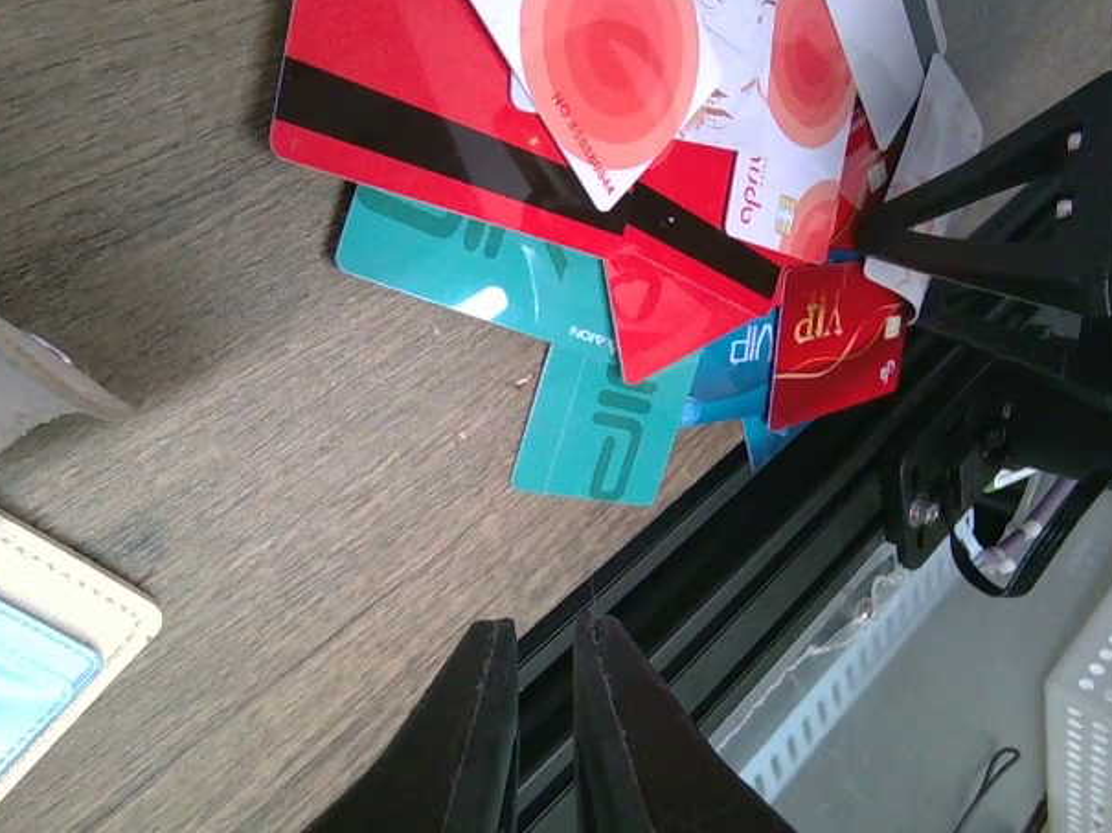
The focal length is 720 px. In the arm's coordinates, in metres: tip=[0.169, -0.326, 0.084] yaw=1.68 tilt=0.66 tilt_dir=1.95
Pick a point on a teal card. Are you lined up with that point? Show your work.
Teal card: pixel (598, 442)
Spot straight below the gripper: (330, 484)
Error right in the picture: about 0.074 m
Error up in the picture: about -0.005 m (as if seen from straight overhead; perspective puts the point's pixel above the landing spot)
Picture right, in the arm's axes = (cos(yaw), sin(yaw)) = (cos(1.68), sin(1.68)) = (-0.109, 0.994)
Picture up, in the arm's axes = (-sin(yaw), cos(yaw)) = (-0.994, -0.109)
Move = error right * picture right + error up * picture up = 0.074 * (-0.109, 0.994) + (-0.005) * (-0.994, -0.109) = (-0.003, 0.074) m
New position = tip + move = (0.169, -0.326) + (-0.003, 0.074) = (0.166, -0.252) m
Length of the move = sqrt((-0.003)^2 + 0.074^2) = 0.074 m
Lined up (within 0.02 m)? 0.074 >= 0.02, so no
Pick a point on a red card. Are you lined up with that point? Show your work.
Red card: pixel (842, 326)
Spot straight below the gripper: (330, 484)
Error right in the picture: about 0.187 m
Error up in the picture: about 0.015 m
Picture right, in the arm's axes = (cos(yaw), sin(yaw)) = (cos(1.68), sin(1.68)) = (-0.109, 0.994)
Picture up, in the arm's axes = (-sin(yaw), cos(yaw)) = (-0.994, -0.109)
Move = error right * picture right + error up * picture up = 0.187 * (-0.109, 0.994) + 0.015 * (-0.994, -0.109) = (-0.035, 0.184) m
New position = tip + move = (0.169, -0.326) + (-0.035, 0.184) = (0.134, -0.142) m
Length of the move = sqrt((-0.035)^2 + 0.184^2) = 0.187 m
Lined up (within 0.02 m)? 0.187 >= 0.02, so no
